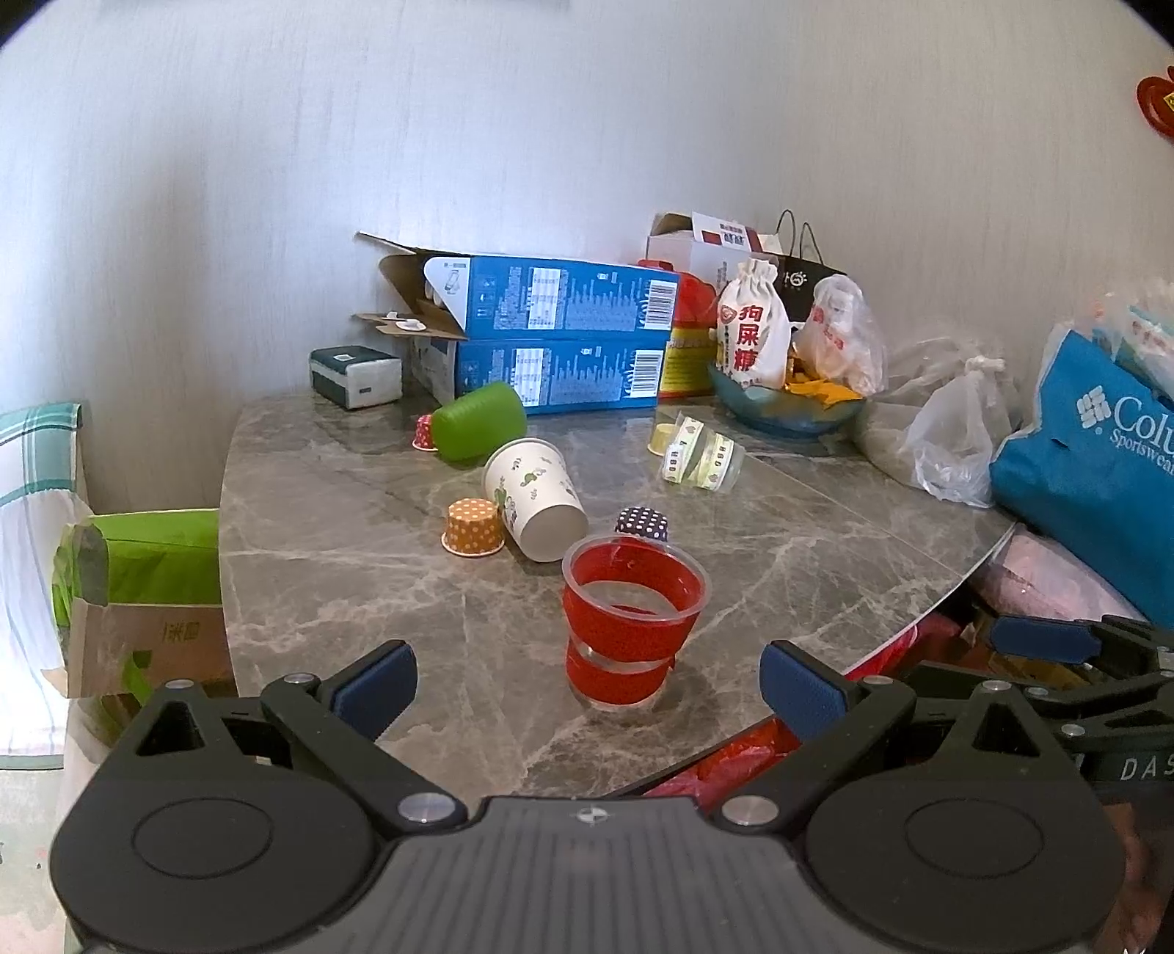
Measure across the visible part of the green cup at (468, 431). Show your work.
Actual span: about 9.6 cm
Opposite edges: (436, 448), (522, 405)
Span in pixels = sqrt((522 - 436)^2 + (448 - 405)^2) = 96 px
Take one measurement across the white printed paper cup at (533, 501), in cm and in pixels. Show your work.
Actual span: about 5.7 cm
Opposite edges: (503, 520), (570, 479)
Span in pixels = sqrt((570 - 503)^2 + (520 - 479)^2) = 79 px
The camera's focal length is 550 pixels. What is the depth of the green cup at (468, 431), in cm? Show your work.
Distance from the camera = focal length * actual span / span in pixels = 550 * 9.6 / 96 = 55.0 cm
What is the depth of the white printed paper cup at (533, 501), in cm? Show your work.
Distance from the camera = focal length * actual span / span in pixels = 550 * 5.7 / 79 = 39.7 cm
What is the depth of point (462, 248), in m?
0.78
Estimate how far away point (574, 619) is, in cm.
25.8
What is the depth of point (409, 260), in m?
0.72
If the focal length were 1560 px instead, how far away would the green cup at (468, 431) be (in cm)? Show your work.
Distance from the camera = focal length * actual span / span in pixels = 1560 * 9.6 / 96 = 156.0 cm
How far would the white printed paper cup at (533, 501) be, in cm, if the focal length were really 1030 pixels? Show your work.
Distance from the camera = focal length * actual span / span in pixels = 1030 * 5.7 / 79 = 74.3 cm
